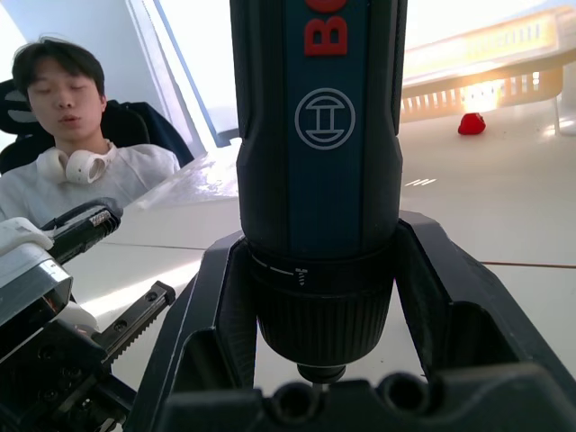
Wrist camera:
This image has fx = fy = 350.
Question: The point at <240, 124> to the point at <333, 190>, how far (metres)? Reply in plain English.
Answer: The distance separating the point at <240, 124> and the point at <333, 190> is roughly 0.024 meters.

Question: The point at <296, 323> to the point at <94, 88>, how far (metres)? Reply in plain English.
Answer: The distance separating the point at <296, 323> and the point at <94, 88> is roughly 0.928 meters.

Question: The point at <43, 299> to the point at <34, 293>, how far (metres)? Reply in plain English.
Answer: The distance separating the point at <43, 299> and the point at <34, 293> is roughly 0.017 meters.

Question: Which is closer to where the photo was taken from, the point at <34, 293> or the point at <240, 124>? Reply in plain English.
Answer: Between the point at <34, 293> and the point at <240, 124>, the lens is nearest to the point at <240, 124>.

Question: The point at <333, 190>: less than 0.17 meters from camera? Return a boolean.
Answer: True

Question: Given 0.07 meters, is the point at <43, 299> nearer the camera than that? Return a boolean.
Answer: False

Question: From the camera, how far is the point at <94, 88> (metres)? Reply in plain English.
Answer: The point at <94, 88> sits 0.822 meters from the camera.

Question: From where this photo was taken, how far away is the point at <356, 126> (metres)? Reply in plain English.
Answer: The distance from the camera to the point at <356, 126> is 0.065 meters.

